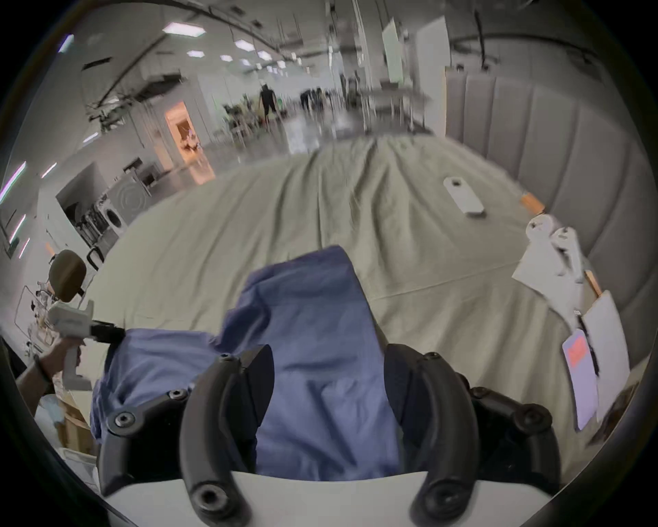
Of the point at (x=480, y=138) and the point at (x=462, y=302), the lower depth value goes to the point at (x=462, y=302).
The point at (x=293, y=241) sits 351 mm from the camera.
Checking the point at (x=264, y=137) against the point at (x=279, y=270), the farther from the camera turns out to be the point at (x=264, y=137).
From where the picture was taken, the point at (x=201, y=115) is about 4293 mm away.
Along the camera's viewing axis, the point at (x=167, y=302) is 309 mm out.
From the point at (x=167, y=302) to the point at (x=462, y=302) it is 527 mm.
